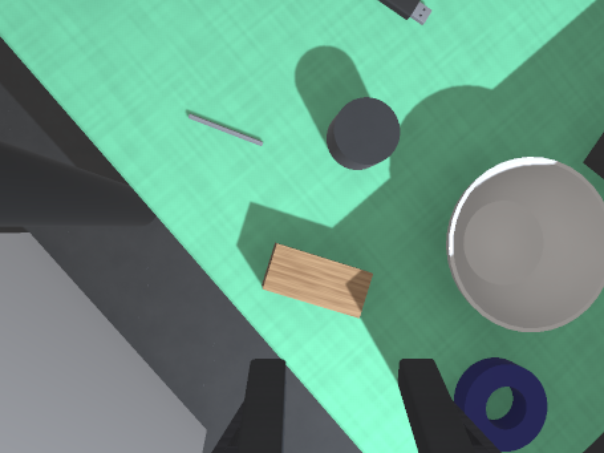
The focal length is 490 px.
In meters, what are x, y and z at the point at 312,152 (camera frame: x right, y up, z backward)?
(0.008, 0.056, -0.368)

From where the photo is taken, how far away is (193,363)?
1215 millimetres

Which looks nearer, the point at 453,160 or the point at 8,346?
the point at 453,160

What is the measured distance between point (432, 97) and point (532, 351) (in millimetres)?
215

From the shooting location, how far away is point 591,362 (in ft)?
1.291

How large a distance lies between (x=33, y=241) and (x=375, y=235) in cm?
104.4

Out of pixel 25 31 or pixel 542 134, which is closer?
pixel 25 31

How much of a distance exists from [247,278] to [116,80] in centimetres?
17.2

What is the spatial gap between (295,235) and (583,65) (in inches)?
10.59

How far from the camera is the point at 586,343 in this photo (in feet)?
1.290

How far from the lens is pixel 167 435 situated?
101.4 centimetres

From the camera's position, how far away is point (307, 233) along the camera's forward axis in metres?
0.367

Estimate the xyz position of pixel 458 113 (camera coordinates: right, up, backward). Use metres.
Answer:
(0.122, 0.088, -0.381)

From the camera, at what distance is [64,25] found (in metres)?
0.348

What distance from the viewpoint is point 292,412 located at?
1.244 metres

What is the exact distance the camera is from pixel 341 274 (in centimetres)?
34.7
